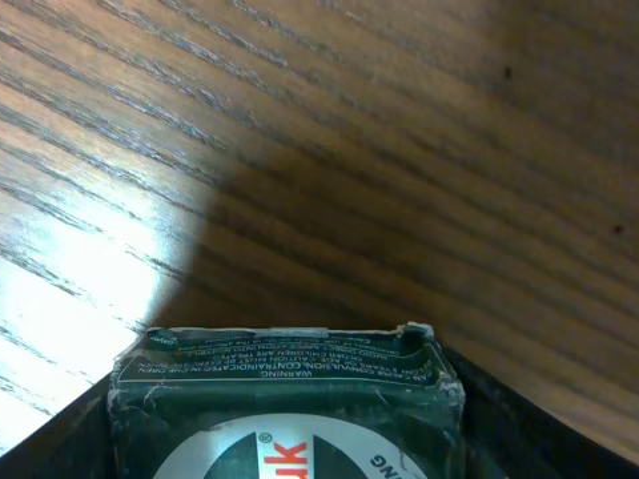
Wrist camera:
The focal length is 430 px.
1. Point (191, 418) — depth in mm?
71 millimetres
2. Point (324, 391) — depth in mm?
73 millimetres
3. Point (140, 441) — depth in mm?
71 millimetres
